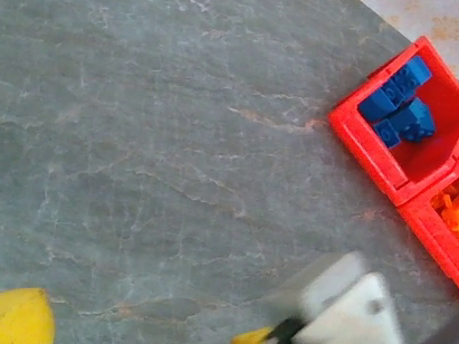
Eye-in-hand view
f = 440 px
Hey, is the blue lego at x=389, y=134 within 80 centimeters of your fingertips right now? True or false?
=> True
